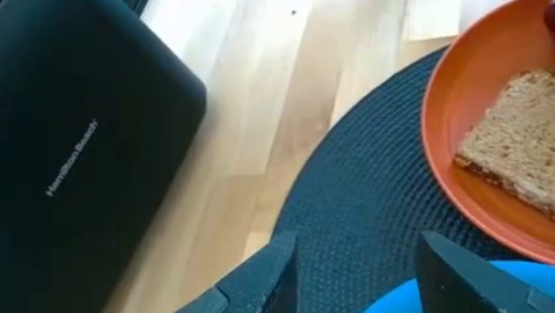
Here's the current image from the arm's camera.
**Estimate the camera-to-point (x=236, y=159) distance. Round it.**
15 inches

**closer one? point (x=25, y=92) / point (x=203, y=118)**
point (x=25, y=92)

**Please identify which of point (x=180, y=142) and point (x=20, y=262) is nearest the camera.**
point (x=20, y=262)

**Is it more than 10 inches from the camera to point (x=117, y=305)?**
yes

